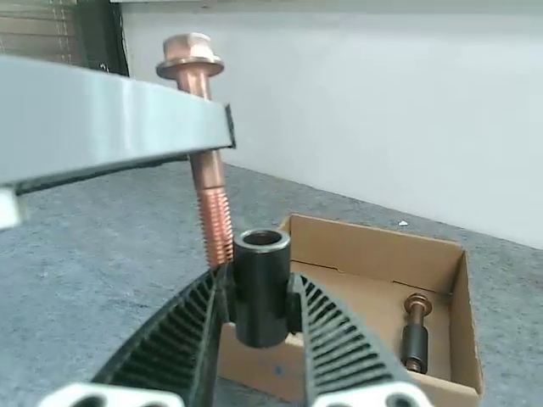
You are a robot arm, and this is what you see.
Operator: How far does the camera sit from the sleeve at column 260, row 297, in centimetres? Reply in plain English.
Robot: The depth of the sleeve at column 260, row 297 is 11.7 centimetres.
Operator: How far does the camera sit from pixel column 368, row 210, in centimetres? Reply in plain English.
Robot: The depth of pixel column 368, row 210 is 48.8 centimetres.
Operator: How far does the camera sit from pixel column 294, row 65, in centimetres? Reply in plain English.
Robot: The depth of pixel column 294, row 65 is 50.2 centimetres.
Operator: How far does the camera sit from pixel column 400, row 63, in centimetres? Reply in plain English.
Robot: The depth of pixel column 400, row 63 is 42.2 centimetres.
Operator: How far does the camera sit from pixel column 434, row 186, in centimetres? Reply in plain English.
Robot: The depth of pixel column 434, row 186 is 44.8 centimetres.
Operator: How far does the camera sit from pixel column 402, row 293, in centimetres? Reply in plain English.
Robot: The depth of pixel column 402, row 293 is 33.6 centimetres.
